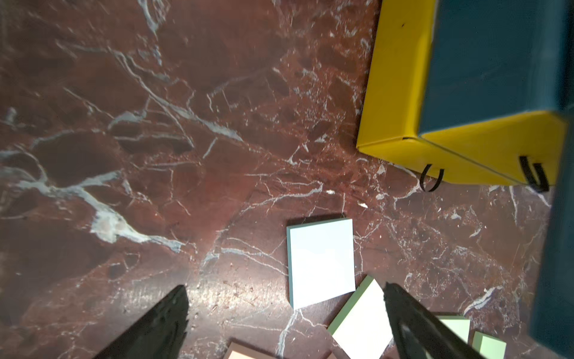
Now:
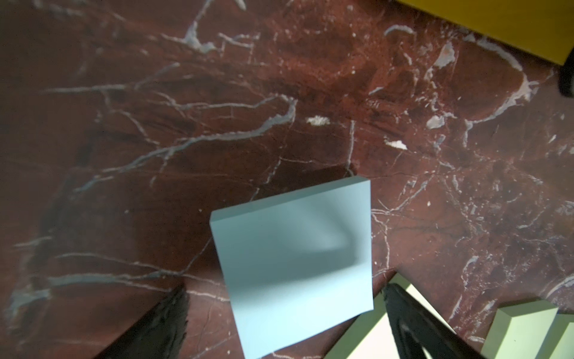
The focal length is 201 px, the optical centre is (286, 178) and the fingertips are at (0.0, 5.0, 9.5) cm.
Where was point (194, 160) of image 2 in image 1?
[283, 203]
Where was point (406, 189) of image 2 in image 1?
[368, 227]
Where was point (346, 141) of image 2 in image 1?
[341, 201]
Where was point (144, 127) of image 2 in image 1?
[269, 189]
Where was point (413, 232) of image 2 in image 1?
[374, 251]
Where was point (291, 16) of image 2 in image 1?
[323, 154]
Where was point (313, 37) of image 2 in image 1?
[330, 161]
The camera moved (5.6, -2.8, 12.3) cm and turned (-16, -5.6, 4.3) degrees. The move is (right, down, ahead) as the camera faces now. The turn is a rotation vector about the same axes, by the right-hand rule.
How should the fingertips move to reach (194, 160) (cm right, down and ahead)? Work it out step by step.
In image 1: (283, 203)
Lens distortion: small
Without the rotation = (283, 203) rotated by (16, 5.6, -4.3) degrees = (303, 146)
Disparity in x = 303 − 194 = 109 px
Pixels from centre = 303 − 286 = 17 px
Depth = (focal length × move right − pixels from centre × move ahead) / disparity = (201 × 5.6 − 17 × 12.3) / 109 = (1125.6 − 209.1) / 109 = 916.5 / 109 = 8.4 cm
Right of the camera = (x − centre x) × depth / focal length = (194 − 286) × 8.4 / 201 = -3.8 cm
Down from the camera = (y − centre y) × depth / focal length = (160 − 178) × 8.4 / 201 = -0.8 cm
From the fingertips = (right, down, depth) − fingertips = (-3.8, -0.8, 8.4) − (0.0, 5.0, 9.5) = (-3.8, -5.8, -1.1) cm
Would the fingertips close on that exact spot? no
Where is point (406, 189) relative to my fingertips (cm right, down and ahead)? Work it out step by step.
In image 1: (368, 227)
Lens distortion: small, but non-square pixels can throw off triangulation
Estimated depth ≈ 12.1 cm
Right of the camera = (x − centre x) × depth / focal length = (406 − 286) × 12.1 / 201 = 7.2 cm
Down from the camera = (y − centre y) × depth / focal length = (189 − 178) × 12.1 / 201 = 0.7 cm
From the fingertips = (right, down, depth) − fingertips = (7.2, 0.7, 12.1) − (0.0, 5.0, 9.5) = (7.2, -4.3, 2.6) cm
Would the fingertips close on that exact spot? no
